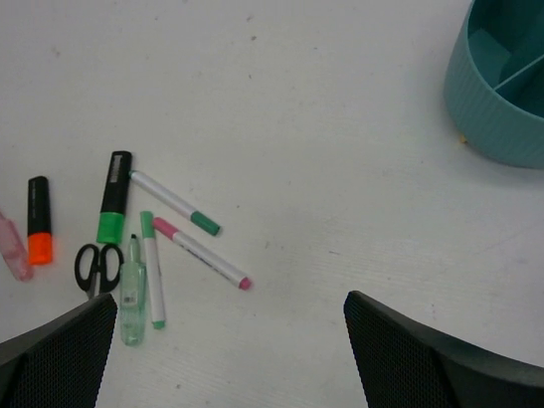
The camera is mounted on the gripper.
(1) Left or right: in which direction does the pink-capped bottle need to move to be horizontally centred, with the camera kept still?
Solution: right
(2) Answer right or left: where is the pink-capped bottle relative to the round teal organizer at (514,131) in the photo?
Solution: left
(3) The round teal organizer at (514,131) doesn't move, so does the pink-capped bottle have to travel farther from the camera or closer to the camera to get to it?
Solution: closer
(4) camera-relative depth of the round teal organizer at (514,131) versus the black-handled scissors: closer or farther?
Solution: closer
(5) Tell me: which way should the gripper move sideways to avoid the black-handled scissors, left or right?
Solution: right
